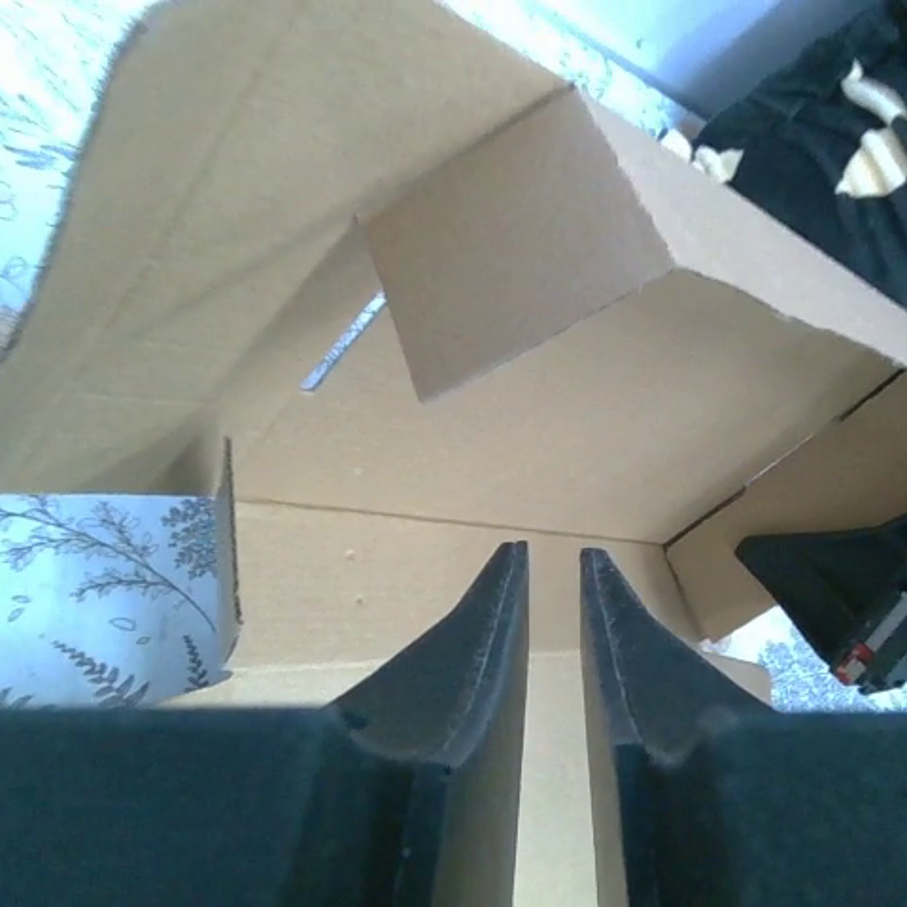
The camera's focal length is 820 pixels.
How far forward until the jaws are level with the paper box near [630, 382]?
approx. 13.1 cm

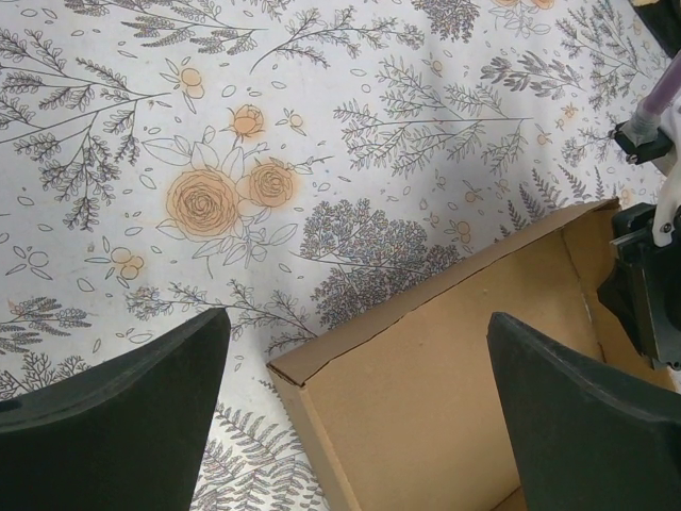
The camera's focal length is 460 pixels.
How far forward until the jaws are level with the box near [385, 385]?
approx. 4.8 cm

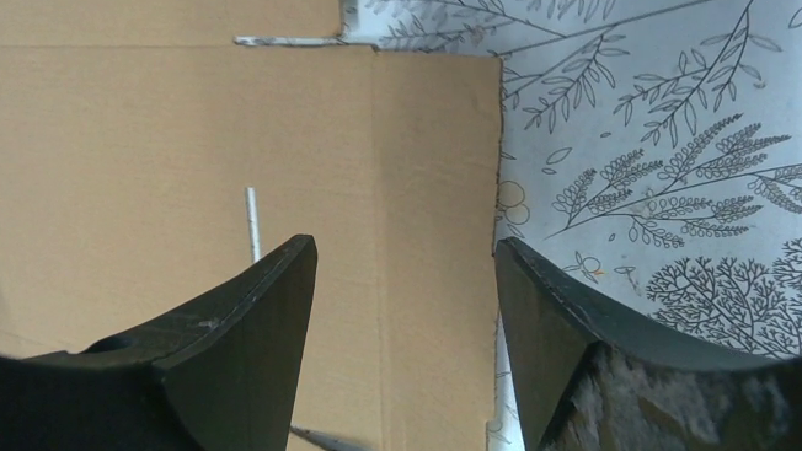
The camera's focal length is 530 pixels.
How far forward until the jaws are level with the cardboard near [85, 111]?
approx. 11.3 cm

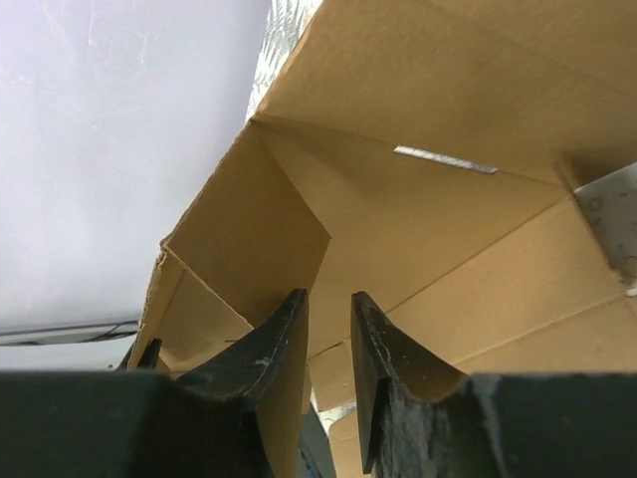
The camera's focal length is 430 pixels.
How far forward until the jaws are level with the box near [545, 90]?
approx. 5.6 cm

